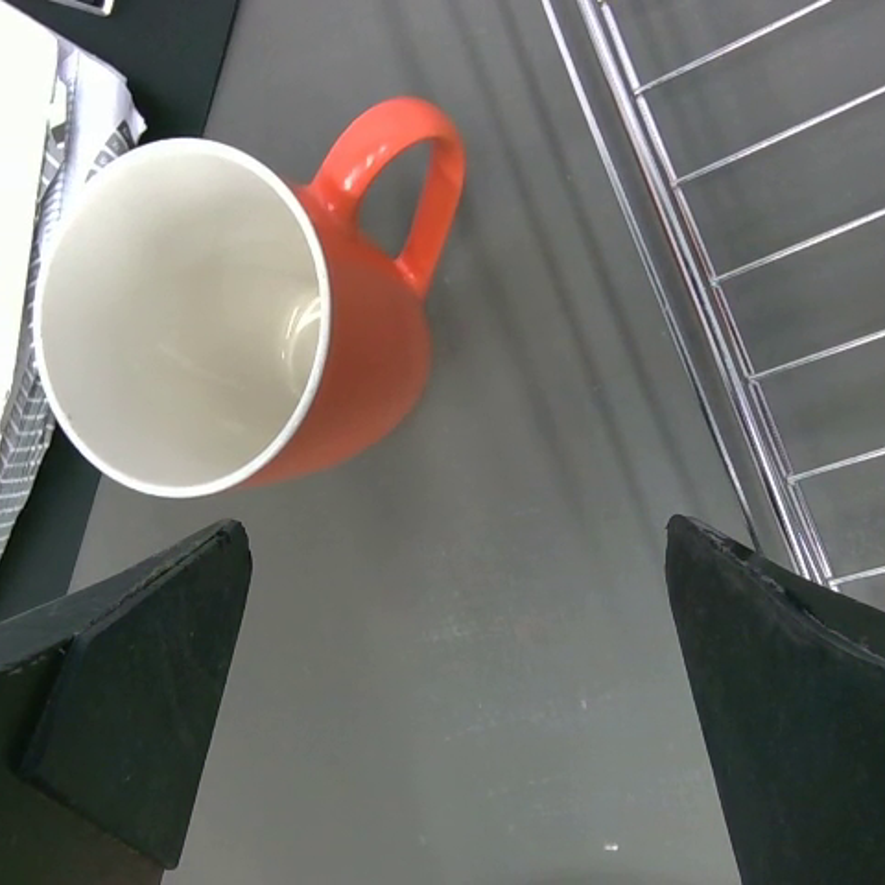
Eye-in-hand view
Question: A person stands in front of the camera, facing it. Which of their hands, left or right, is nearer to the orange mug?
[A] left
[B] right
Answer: B

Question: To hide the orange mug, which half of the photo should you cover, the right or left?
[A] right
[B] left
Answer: B

